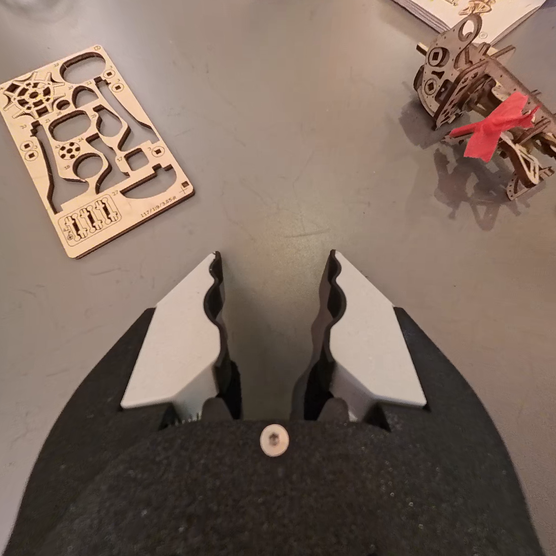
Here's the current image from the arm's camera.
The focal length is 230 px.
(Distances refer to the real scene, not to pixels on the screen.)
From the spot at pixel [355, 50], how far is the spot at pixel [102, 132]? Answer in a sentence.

The distance from the spot at pixel [355, 50] to the spot at pixel [102, 132] is 21.5 cm.

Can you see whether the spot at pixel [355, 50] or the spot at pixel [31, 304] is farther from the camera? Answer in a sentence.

Looking at the spot at pixel [355, 50] and the spot at pixel [31, 304], the one further back is the spot at pixel [355, 50].

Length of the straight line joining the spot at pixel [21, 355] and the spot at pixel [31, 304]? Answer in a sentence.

Measured point to point, the spot at pixel [21, 355] and the spot at pixel [31, 304] are 3.0 cm apart.

